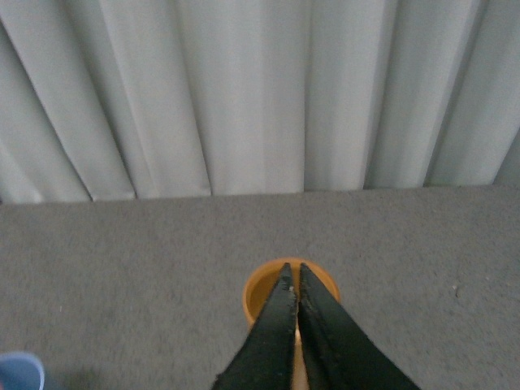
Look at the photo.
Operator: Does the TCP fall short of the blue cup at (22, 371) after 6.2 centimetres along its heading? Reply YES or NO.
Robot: YES
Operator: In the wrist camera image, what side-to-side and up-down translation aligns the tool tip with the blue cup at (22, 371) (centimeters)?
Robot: 20.5 centimetres to the left / 18.7 centimetres down
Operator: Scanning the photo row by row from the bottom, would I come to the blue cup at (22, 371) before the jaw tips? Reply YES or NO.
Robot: YES
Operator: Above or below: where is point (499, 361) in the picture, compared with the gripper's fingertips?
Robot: below
